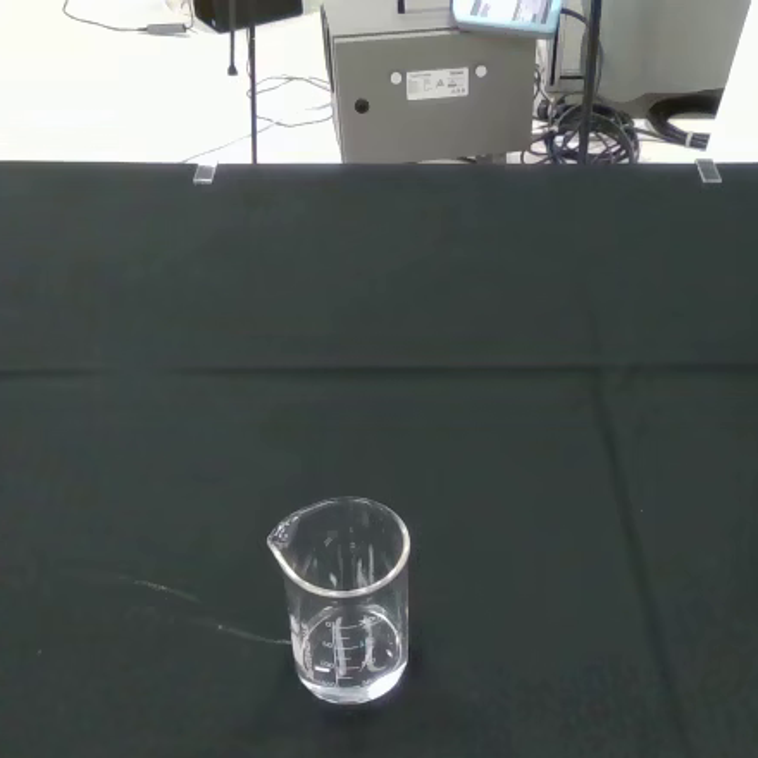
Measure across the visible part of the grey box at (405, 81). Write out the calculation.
Actual span ≈ 40.7 cm
Edge pixels: (331, 81), (533, 81)
Span in the image = 533 - 331 = 202 px
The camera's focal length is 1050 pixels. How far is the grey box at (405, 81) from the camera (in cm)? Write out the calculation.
Depth = focal length · actual span / span in the image = 1050 · 40.7 / 202 = 211.6 cm
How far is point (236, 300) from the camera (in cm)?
86.0
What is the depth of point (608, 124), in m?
2.385
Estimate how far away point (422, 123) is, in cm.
217.0
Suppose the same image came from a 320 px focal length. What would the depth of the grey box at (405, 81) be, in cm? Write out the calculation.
Depth = focal length · actual span / span in the image = 320 · 40.7 / 202 = 64.5 cm
